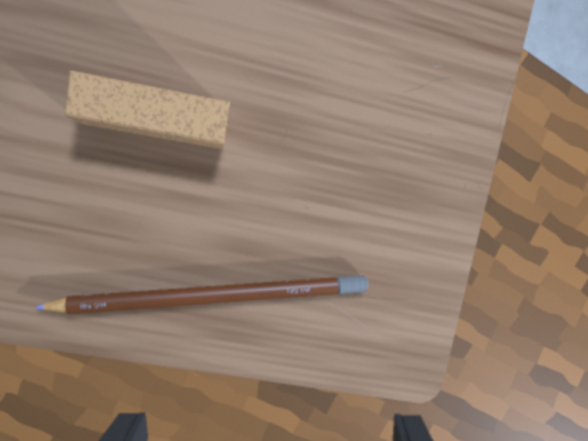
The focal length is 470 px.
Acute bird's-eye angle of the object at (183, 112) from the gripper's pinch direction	9 degrees
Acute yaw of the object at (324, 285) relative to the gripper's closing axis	2 degrees
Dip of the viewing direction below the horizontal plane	80 degrees
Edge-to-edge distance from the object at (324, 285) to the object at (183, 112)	0.058 m
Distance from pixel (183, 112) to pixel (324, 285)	0.092 m
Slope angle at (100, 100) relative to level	0 degrees
